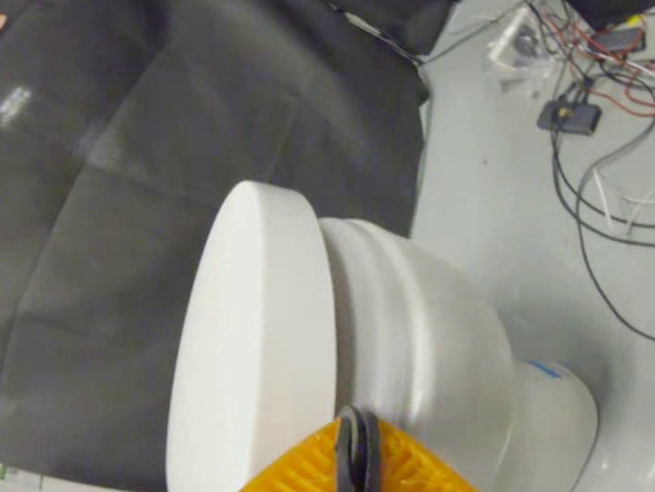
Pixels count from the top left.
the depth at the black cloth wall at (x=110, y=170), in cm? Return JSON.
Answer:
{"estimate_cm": 69.1}
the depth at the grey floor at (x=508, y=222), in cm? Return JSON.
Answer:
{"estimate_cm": 63.6}
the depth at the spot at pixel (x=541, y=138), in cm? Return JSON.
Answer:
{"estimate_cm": 61.8}
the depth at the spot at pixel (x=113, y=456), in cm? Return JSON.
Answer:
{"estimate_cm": 59.3}
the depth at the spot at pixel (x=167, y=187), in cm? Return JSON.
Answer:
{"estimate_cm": 74.3}
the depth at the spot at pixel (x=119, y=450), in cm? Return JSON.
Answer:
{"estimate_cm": 60.2}
